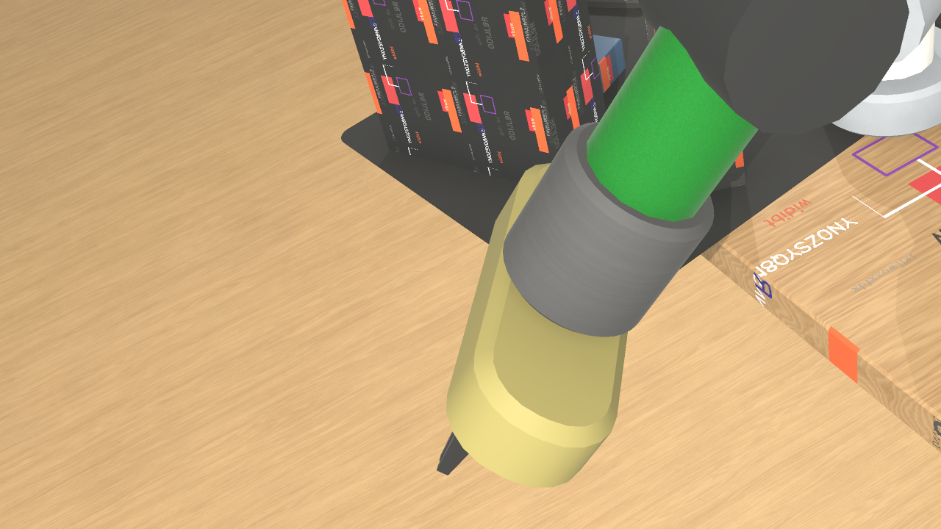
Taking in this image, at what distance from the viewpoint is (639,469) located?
62.72 inches

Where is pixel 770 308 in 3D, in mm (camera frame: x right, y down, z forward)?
(190, 28, 794)

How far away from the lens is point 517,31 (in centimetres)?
80.4

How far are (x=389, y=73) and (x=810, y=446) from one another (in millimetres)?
891

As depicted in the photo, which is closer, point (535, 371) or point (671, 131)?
point (671, 131)

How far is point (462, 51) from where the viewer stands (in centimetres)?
84.7

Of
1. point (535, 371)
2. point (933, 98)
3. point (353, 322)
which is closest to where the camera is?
point (535, 371)

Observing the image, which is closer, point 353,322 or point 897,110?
point 897,110

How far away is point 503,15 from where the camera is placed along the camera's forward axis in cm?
80.2

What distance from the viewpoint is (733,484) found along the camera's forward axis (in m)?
1.544

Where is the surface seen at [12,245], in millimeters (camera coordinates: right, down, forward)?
(-829, -34, 2272)

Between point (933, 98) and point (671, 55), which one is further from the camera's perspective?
point (933, 98)

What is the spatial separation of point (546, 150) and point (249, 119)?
164.3cm

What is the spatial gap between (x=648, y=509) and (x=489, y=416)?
1.202 m

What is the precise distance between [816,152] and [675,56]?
53.3 centimetres

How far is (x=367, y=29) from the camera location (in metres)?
0.890

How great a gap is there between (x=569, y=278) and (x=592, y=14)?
2.281 ft

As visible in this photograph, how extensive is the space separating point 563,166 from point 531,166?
49.2cm

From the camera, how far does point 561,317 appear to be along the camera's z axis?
1.348ft

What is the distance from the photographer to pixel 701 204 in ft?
1.287

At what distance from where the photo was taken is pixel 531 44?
805 millimetres

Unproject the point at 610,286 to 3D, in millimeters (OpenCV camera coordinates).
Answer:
(45, 7, 399)

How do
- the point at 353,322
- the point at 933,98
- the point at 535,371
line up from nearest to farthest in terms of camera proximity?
the point at 535,371 < the point at 933,98 < the point at 353,322
